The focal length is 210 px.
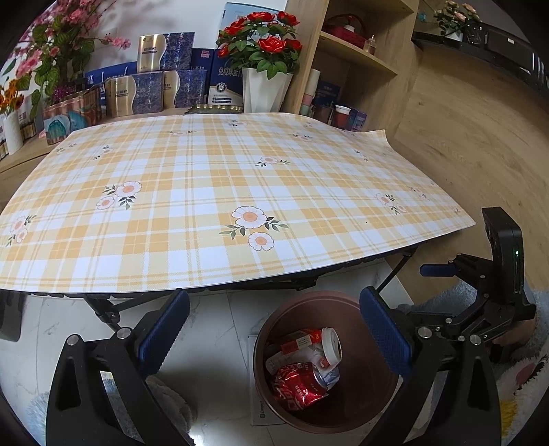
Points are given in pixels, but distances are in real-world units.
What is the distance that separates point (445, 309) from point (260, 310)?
0.556m

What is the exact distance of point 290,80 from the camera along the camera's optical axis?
0.628 meters

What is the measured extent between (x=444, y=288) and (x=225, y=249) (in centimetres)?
91.7

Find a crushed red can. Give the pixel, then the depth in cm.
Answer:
[298, 384], 29.4 cm

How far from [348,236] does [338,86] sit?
3.214ft

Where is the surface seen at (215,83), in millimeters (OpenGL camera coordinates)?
(-239, 602, -706)

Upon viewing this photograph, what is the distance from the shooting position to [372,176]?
0.432 meters

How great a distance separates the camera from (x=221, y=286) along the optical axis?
17.5 cm

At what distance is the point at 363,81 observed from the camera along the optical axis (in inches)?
31.01

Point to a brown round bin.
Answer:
(364, 408)

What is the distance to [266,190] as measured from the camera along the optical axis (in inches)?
11.43

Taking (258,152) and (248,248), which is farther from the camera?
(258,152)

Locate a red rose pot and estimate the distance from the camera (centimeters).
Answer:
(266, 85), 57.3 centimeters

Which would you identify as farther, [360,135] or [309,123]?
[360,135]

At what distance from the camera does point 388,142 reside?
847 millimetres

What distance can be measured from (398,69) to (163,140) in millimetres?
937

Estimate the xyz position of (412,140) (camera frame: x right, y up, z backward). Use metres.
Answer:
(0.628, 0.395, -0.736)

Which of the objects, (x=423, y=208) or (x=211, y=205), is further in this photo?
(x=423, y=208)

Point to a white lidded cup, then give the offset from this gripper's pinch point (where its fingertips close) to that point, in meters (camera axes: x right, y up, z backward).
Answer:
[331,344], offset (0.118, -0.202, -0.240)

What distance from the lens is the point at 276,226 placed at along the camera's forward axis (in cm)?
23.9

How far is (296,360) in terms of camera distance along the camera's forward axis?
36.1cm

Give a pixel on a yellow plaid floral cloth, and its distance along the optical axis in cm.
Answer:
(219, 192), 26.5 cm
